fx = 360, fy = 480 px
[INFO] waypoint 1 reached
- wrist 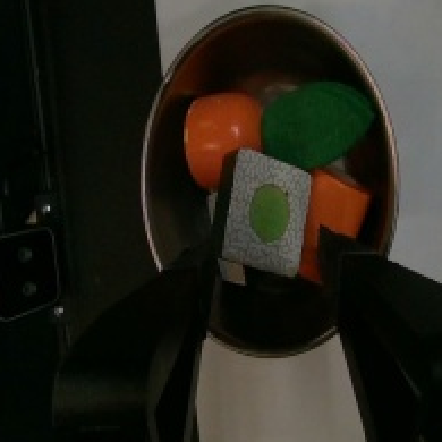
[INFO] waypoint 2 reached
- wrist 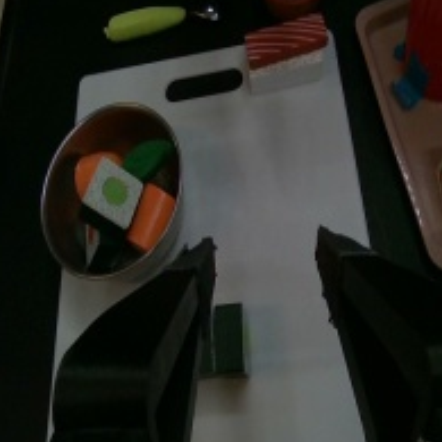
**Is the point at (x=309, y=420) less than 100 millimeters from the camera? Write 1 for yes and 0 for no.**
0

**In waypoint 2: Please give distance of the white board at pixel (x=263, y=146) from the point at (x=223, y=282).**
108 millimeters

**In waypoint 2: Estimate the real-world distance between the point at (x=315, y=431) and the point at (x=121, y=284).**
189 millimeters

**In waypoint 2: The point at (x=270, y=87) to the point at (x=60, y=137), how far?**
232 millimeters

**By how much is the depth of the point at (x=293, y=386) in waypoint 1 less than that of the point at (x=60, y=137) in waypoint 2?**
175 millimeters

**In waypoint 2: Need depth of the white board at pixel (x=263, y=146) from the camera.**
345 millimeters

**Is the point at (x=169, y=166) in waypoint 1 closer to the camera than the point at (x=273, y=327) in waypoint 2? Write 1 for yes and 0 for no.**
1

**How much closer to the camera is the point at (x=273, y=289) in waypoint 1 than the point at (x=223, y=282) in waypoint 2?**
113 millimeters

